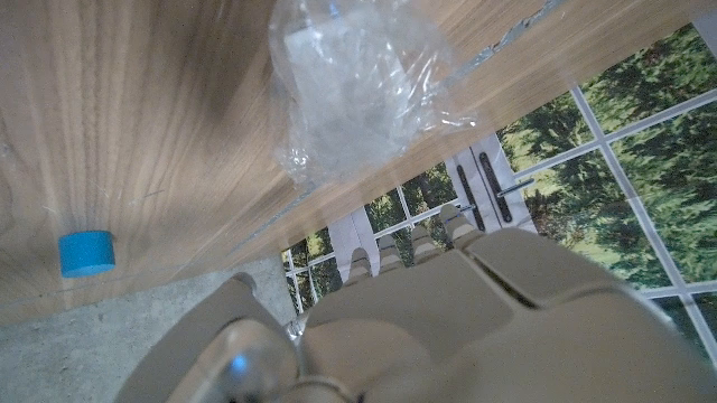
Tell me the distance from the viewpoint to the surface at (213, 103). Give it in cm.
15.9 cm.

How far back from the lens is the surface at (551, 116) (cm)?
39.5 cm.

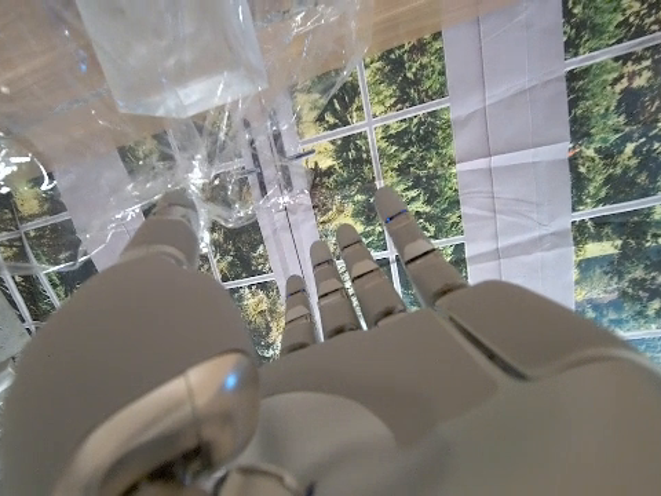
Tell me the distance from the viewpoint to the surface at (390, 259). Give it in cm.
54.6 cm.

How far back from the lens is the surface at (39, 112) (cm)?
24.5 cm.

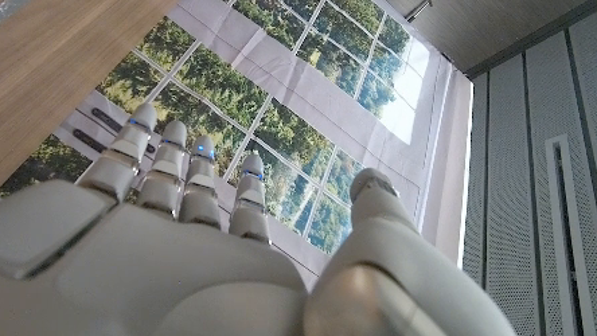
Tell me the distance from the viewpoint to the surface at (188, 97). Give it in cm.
57.5 cm.

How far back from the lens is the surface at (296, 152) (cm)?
67.7 cm.

